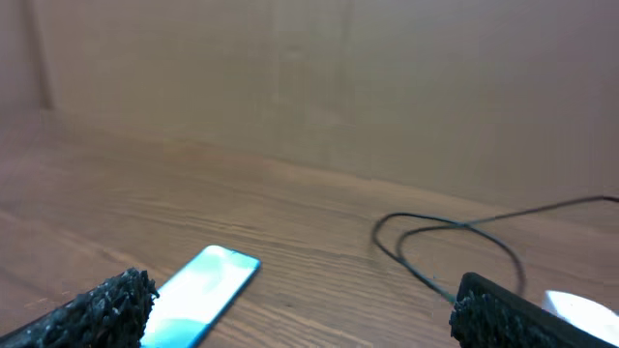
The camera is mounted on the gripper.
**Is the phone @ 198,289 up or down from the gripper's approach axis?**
Down

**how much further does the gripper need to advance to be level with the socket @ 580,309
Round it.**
16 cm

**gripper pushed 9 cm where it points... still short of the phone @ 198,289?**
Yes

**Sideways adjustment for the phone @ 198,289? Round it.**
Left by 11 cm

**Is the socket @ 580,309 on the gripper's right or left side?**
Right

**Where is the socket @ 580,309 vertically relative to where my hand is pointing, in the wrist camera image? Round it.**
Down by 19 cm

